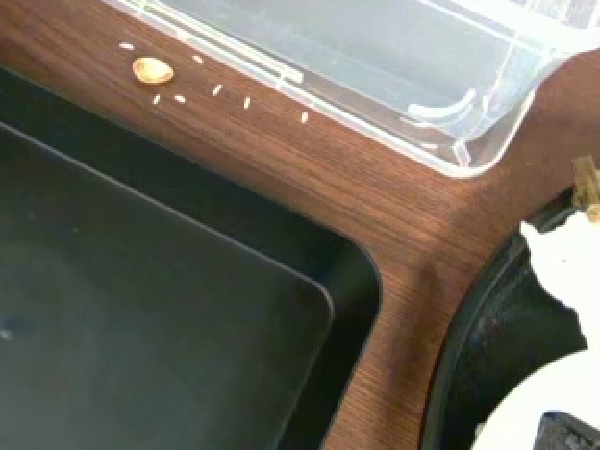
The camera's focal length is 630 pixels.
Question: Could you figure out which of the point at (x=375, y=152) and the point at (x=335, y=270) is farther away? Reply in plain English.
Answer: The point at (x=375, y=152), it's more distant.

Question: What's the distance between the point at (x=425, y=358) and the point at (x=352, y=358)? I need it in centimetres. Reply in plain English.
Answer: Roughly 5.1 cm in a straight line.

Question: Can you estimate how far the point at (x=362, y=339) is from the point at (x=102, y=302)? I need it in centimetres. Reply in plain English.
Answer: That's roughly 11.4 cm.

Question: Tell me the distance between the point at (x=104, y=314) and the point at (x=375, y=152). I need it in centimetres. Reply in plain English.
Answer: Best guess: 15.7 cm.

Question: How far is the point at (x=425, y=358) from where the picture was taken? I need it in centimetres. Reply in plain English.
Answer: Close to 29.2 cm.

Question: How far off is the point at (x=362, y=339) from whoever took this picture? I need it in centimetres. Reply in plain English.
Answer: 25.6 cm or so.

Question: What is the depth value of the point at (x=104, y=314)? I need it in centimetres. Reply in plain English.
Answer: Close to 26.9 cm.

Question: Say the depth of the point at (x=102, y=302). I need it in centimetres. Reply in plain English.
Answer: Approximately 27.0 cm.

